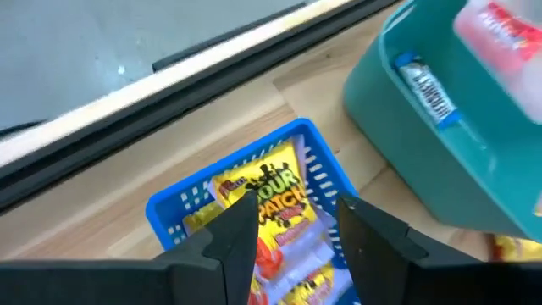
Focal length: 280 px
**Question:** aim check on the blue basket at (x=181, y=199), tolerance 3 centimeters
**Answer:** No

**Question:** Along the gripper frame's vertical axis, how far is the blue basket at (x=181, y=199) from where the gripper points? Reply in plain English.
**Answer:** The gripper's vertical error to the blue basket at (x=181, y=199), expressed in its own frame, is 2.3 centimeters down.

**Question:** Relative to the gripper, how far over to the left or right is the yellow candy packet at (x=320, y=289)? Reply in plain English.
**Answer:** Measured left/right from the fingertips, the yellow candy packet at (x=320, y=289) sits 2.2 centimeters to the right.

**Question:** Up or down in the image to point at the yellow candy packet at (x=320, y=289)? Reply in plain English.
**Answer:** In the wrist camera image, pointing straight at the yellow candy packet at (x=320, y=289) requires the gripper to move down.

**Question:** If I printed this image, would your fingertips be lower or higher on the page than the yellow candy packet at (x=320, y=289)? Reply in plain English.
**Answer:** The fingertips are higher in the image.

